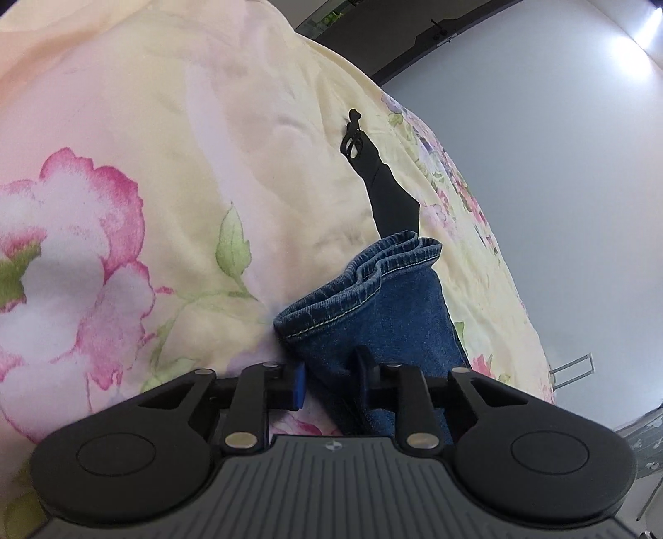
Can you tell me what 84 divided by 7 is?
12
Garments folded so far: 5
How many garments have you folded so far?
5 garments
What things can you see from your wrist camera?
I can see a piece of folded blue denim, a black strap-like item, a floral cloth, a pale wall and my own black gripper.
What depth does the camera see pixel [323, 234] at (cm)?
From where the picture was taken, pixel [323, 234] is about 18.1 centimetres away.
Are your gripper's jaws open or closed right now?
The jaws are partly open, with a gap between them.
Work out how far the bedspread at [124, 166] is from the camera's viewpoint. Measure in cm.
The bedspread at [124, 166] has a depth from the camera of 8.0 centimetres.
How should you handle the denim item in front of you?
Grip it firmly by a fold of the fabric and lift it slowly so it doesn't snag or drag the cloth underneath.
